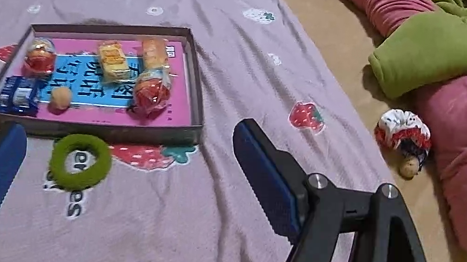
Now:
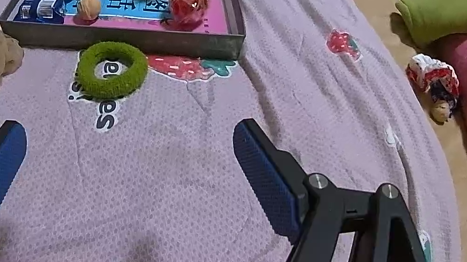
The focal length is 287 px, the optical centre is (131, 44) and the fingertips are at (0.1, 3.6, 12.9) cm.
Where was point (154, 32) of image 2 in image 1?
[118, 125]
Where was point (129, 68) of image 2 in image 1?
[96, 160]
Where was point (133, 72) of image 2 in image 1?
[99, 165]
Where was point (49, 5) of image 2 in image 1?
[24, 96]
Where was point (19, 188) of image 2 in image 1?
out of view
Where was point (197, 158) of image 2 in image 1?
[151, 243]
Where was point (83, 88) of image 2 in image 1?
[56, 178]
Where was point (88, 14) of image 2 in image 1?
[60, 105]
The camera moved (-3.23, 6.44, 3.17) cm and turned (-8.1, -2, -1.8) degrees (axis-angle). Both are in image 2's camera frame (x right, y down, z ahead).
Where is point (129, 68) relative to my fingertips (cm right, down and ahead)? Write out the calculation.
Same point in image 1: (96, 160)
Lens distortion: too large to triangulate
Depth by eye ≈ 28.5 cm
Right of the camera = (x − centre x) × depth / focal length = (129 − 131) × 28.5 / 287 = -0.2 cm
Down from the camera = (y − centre y) × depth / focal length = (68 − 44) × 28.5 / 287 = 2.4 cm
Offset = (right, down, depth) − fingertips = (-0.2, 2.4, 28.5) − (0.1, 3.6, 12.9) = (-0.3, -1.2, 15.6) cm
Is that point where the fingertips would close? no
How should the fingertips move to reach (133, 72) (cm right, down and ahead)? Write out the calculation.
Same point in image 1: (99, 165)
Lens distortion: too large to triangulate
Depth by eye ≈ 28.1 cm
Right of the camera = (x − centre x) × depth / focal length = (133 − 131) × 28.1 / 287 = 0.2 cm
Down from the camera = (y − centre y) × depth / focal length = (72 − 44) × 28.1 / 287 = 2.7 cm
Offset = (right, down, depth) − fingertips = (0.2, 2.7, 28.1) − (0.1, 3.6, 12.9) = (0.1, -0.9, 15.2) cm
Is that point where the fingertips would close? no
